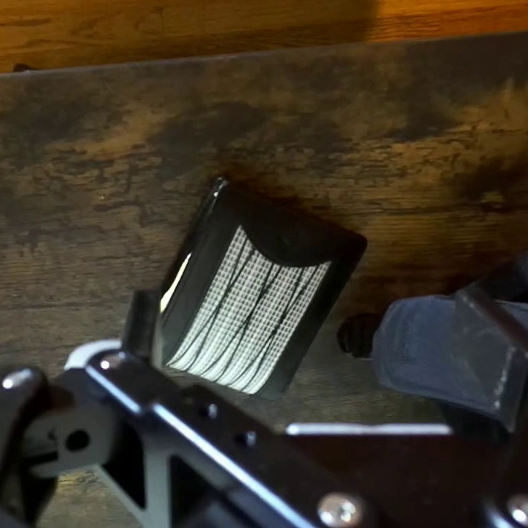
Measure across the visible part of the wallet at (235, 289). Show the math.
Physical size ~ 9.1 cm
Edges: (176, 260), (318, 330)
Apparent size = sqrt((318 - 176)**2 + (330 - 260)**2) = 158 px
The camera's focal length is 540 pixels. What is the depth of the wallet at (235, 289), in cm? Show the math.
Distance from the camera = focal length * physical size / apparent size = 540 * 9.1 / 158 = 31.1 cm
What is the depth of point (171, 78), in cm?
27.5
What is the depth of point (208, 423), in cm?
8.9
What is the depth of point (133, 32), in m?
0.98
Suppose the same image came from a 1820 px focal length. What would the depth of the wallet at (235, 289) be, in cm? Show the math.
Distance from the camera = focal length * physical size / apparent size = 1820 * 9.1 / 158 = 104.8 cm
